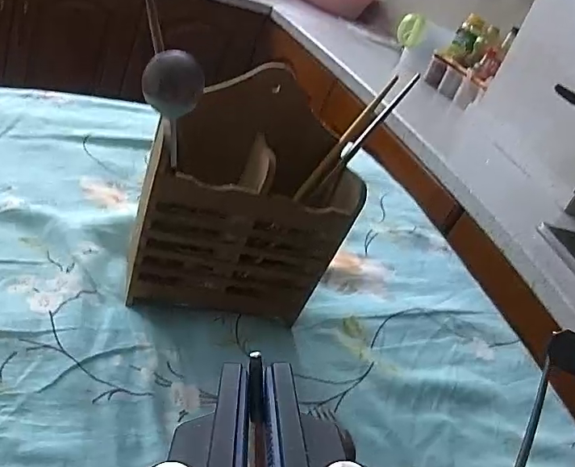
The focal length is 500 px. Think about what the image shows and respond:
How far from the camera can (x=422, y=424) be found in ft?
1.102

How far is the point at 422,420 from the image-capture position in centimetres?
33.9

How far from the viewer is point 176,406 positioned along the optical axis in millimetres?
287

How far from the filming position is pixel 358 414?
1.073 feet

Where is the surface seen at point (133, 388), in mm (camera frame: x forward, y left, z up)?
(288, 91, -93)

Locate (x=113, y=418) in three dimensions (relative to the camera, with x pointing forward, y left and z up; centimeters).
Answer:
(26.6, 9.8, -10.5)

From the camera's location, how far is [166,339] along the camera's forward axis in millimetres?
329

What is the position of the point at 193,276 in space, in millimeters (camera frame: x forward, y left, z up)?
(346, 64, -29)

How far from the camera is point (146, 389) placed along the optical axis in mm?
290

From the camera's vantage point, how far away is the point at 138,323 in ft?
1.089

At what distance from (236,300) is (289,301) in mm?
39

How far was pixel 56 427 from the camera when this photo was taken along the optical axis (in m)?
0.247

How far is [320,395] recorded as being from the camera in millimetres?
330
